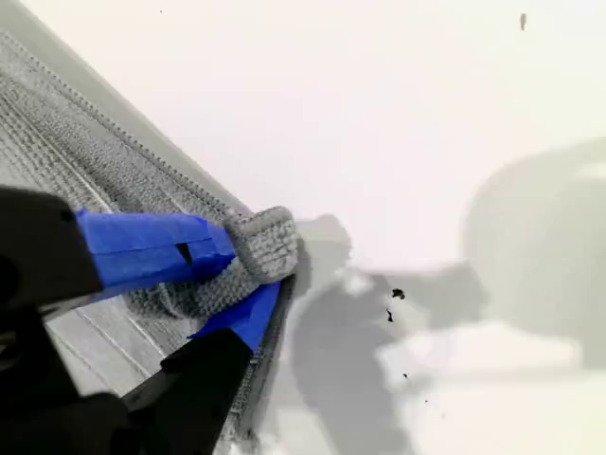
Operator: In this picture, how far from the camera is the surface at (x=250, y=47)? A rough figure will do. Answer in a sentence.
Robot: The camera's distance to the surface at (x=250, y=47) comes out to 14 cm.
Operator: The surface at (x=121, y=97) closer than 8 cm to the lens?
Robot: no
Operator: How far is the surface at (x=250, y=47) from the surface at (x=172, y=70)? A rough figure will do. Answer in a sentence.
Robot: Going straight from the surface at (x=250, y=47) to the surface at (x=172, y=70) covers 3 cm.
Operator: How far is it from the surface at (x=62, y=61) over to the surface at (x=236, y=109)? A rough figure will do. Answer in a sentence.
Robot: As the crow flies, the surface at (x=62, y=61) to the surface at (x=236, y=109) is 8 cm.
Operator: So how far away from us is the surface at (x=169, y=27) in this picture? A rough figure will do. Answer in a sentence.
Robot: Measured from the camera, the surface at (x=169, y=27) is 14 cm away.
